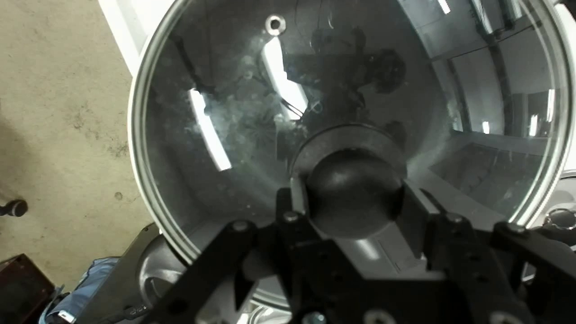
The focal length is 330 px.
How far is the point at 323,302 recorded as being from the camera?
83 millimetres

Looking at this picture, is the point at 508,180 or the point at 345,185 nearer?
the point at 345,185

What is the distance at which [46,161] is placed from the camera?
1413 mm

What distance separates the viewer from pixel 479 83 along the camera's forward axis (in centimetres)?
19.5

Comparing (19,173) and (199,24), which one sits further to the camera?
(19,173)

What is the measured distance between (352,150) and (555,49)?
0.12 meters

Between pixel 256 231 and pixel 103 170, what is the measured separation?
1509 millimetres

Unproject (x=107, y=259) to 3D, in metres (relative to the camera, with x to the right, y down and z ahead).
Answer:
(-0.778, 0.413, 1.417)

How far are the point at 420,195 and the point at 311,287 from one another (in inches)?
3.18

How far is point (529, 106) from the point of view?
0.625 ft

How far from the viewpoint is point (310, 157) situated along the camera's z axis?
6.60 inches

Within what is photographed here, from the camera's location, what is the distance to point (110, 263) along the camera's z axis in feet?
4.53

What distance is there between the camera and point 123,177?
1416 millimetres

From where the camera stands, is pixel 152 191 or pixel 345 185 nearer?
pixel 345 185

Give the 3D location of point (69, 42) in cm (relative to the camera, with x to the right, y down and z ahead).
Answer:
(-80.8, -44.5, 121.6)

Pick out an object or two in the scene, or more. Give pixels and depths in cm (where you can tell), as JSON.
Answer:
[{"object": "dark round knob", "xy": [353, 185], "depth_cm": 15.2}, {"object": "glass", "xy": [225, 81]}]

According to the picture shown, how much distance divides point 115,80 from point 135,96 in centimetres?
124.2

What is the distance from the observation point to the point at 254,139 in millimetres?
210
